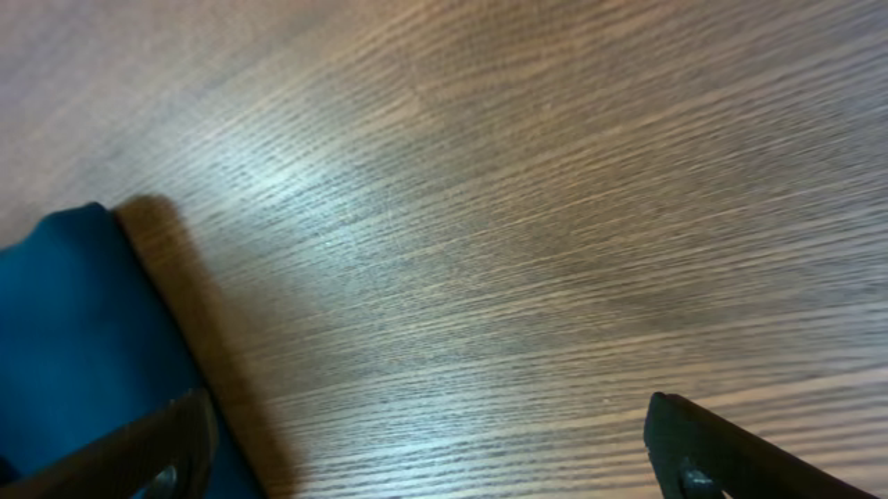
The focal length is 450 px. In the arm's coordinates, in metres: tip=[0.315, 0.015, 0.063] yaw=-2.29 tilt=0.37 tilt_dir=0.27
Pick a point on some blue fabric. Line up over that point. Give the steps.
Blue fabric: pixel (97, 362)
Spot straight below the gripper: (503, 300)
Gap right in the image ≈ -0.178 m
Gap up in the image ≈ -0.041 m
Image right, in the arm's axes = (cos(yaw), sin(yaw)) = (cos(-2.29), sin(-2.29)) = (-0.659, -0.752)
Image up, in the arm's axes = (-sin(yaw), cos(yaw)) = (0.752, -0.659)
Move = gap right × image right + gap up × image up = -0.178 × (-0.659, -0.752) + (-0.041) × (0.752, -0.659) = (0.086, 0.161) m
New position = tip + move = (0.315, 0.015) + (0.086, 0.161) = (0.401, 0.176) m
Length of the move = √(0.086² + 0.161²) = 0.183 m
Lined up already (within 0.02 m)? 0.183 ≥ 0.02, so no
